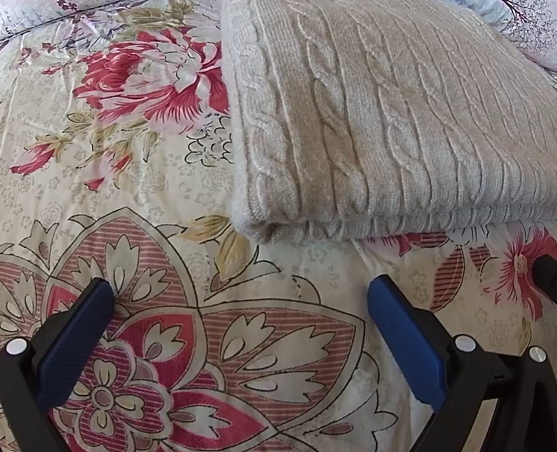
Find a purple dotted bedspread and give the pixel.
The camera can't see the purple dotted bedspread from here.
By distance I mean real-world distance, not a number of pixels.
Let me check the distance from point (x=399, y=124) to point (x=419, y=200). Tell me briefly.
The distance from point (x=399, y=124) to point (x=419, y=200) is 3.0 cm.
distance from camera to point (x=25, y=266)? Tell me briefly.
Point (x=25, y=266) has a depth from the camera of 10.1 cm.
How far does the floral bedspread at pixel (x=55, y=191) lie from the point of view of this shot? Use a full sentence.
The floral bedspread at pixel (x=55, y=191) lies at roughly 11.9 cm from the camera.
